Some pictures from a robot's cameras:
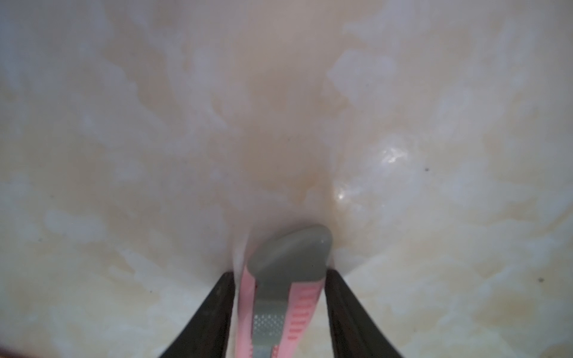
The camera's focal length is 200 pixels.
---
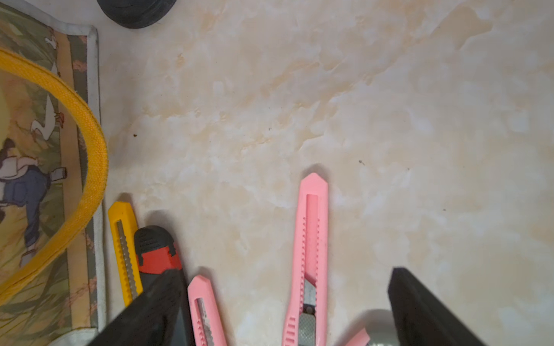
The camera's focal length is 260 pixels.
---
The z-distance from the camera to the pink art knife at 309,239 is 21.8 cm.
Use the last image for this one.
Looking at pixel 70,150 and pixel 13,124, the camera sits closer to pixel 13,124.
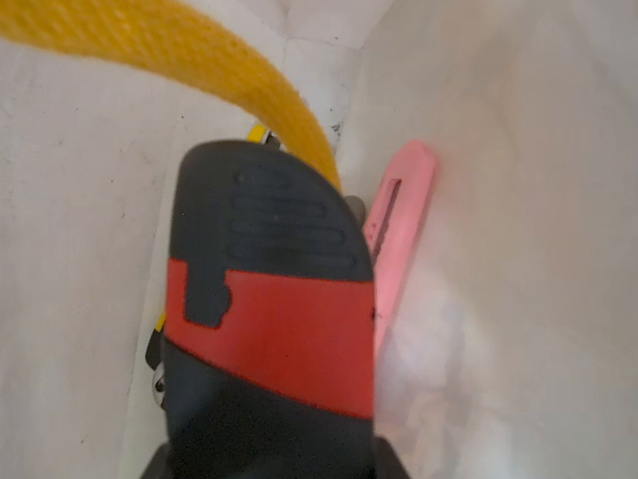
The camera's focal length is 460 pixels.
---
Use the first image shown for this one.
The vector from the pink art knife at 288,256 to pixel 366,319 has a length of 3.2 cm.
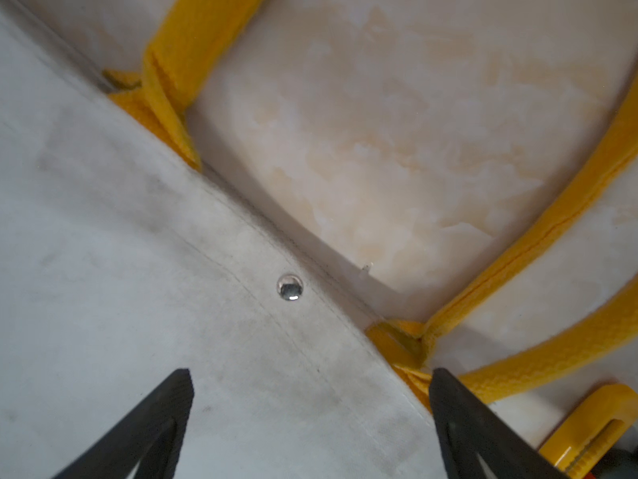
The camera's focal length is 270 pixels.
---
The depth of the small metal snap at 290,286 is 12.4 cm.
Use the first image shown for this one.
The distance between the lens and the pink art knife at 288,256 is 8.1 cm.
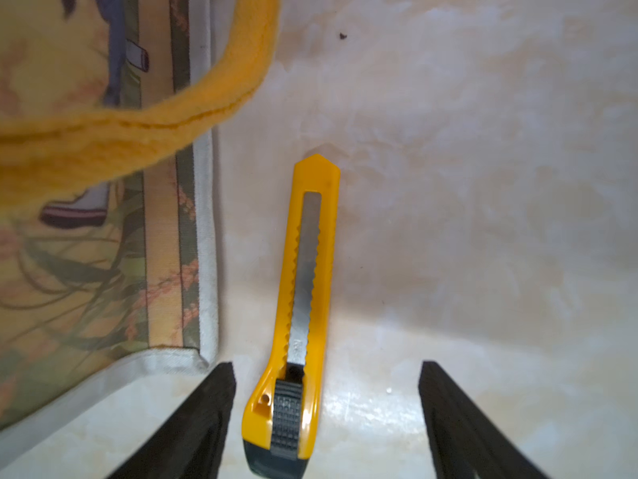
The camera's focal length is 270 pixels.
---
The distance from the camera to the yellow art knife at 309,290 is 13.4 cm.
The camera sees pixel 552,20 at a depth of 11.7 cm.
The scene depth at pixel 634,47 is 11.1 cm.
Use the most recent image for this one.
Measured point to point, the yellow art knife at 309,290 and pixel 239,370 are 6.2 cm apart.
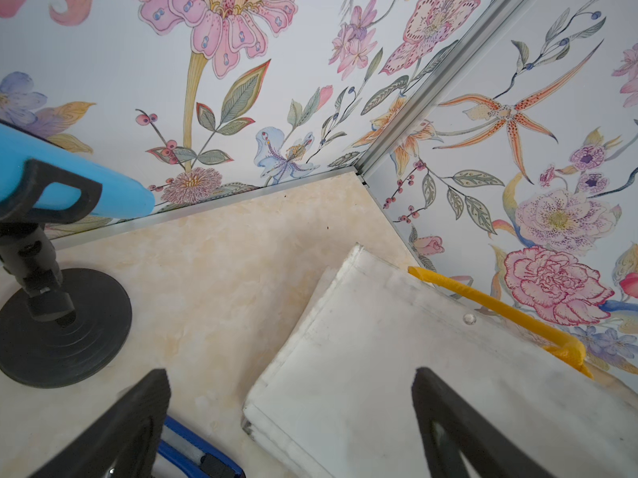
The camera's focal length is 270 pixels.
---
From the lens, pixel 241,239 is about 41.4 cm away.
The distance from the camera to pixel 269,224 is 45.3 cm.
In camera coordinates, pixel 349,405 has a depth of 28.4 cm.
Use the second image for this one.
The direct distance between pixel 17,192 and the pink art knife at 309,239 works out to 24.0 cm.
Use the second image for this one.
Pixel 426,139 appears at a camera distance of 19.8 cm.
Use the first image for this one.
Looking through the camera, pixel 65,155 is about 7.6 cm away.
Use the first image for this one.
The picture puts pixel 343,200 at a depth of 8.2 cm.
